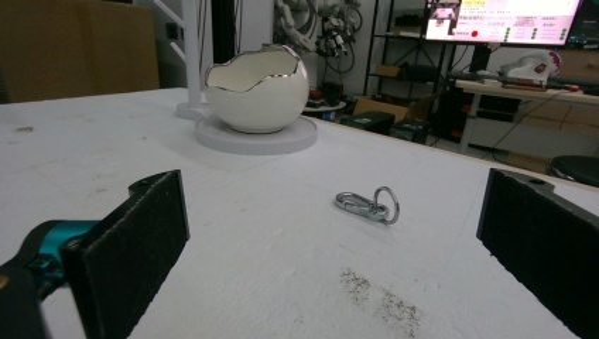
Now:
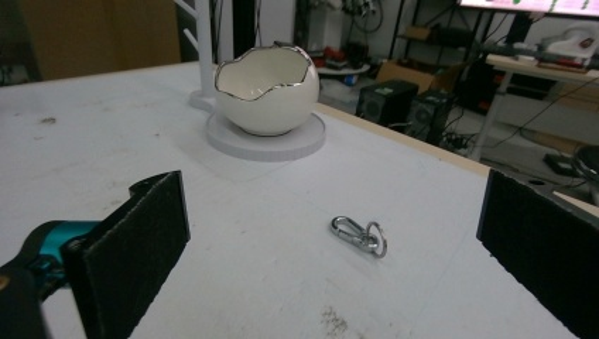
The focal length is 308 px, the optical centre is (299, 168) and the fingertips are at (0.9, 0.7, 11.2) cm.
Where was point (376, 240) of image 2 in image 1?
[385, 208]
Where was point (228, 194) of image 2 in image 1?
[223, 181]
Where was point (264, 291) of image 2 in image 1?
[274, 258]
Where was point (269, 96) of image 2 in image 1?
[260, 87]
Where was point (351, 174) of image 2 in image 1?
[348, 162]
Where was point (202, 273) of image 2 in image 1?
[202, 245]
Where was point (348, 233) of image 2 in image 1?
[355, 205]
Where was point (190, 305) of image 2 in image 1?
[190, 274]
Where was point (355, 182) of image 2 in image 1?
[353, 168]
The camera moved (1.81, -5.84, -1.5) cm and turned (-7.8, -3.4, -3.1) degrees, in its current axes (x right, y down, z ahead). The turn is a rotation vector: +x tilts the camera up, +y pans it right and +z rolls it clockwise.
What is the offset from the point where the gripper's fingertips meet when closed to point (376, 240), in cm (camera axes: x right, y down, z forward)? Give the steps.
Same point in image 1: (385, 208)
Lens distortion: small
Corrected for the turn = (385, 208) rotated by (7.8, 3.4, 3.1) degrees = (403, 171)
Parallax in y = 171 - 240 = -69 px
Pixels from centre = 171 - 168 = 3 px
Depth = (focal length * move down - pixels from centre * move ahead) / parallax = (308 * (-5.84) - 3 * (-1.5)) / (-69) = (-1798.72 - (-4.5)) / (-69) = -1794.22 / (-69) = 26.0 cm
Right of the camera = (x - centre x) * depth / focal length = (376 - 299) * 26.0 / 308 = 6.5 cm
Down from the camera = (y - centre y) * depth / focal length = (240 - 168) * 26.0 / 308 = 6.1 cm
Offset = (right, down, depth) - fingertips = (6.5, 6.1, 26.0) - (0.9, 0.7, 11.2) = (5.6, 5.4, 14.8) cm
Would closing now pinch that exact spot? no
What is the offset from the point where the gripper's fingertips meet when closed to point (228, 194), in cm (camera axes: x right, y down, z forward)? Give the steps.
Same point in image 1: (223, 181)
Lens distortion: small
Corrected for the turn = (223, 181) rotated by (7.8, 3.4, 3.1) degrees = (242, 135)
Parallax in y = 135 - 194 = -59 px
Pixels from centre = 135 - 168 = -33 px
Depth = (focal length * move down - pixels from centre * move ahead) / parallax = (308 * (-5.84) - (-33) * (-1.5)) / (-59) = (-1798.72 - 49.5) / (-59) = -1848.22 / (-59) = 31.3 cm
Right of the camera = (x - centre x) * depth / focal length = (228 - 299) * 31.3 / 308 = -7.2 cm
Down from the camera = (y - centre y) * depth / focal length = (194 - 168) * 31.3 / 308 = 2.6 cm
Offset = (right, down, depth) - fingertips = (-7.2, 2.6, 31.3) - (0.9, 0.7, 11.2) = (-8.1, 1.9, 20.1) cm
Would closing now pinch that exact spot? no
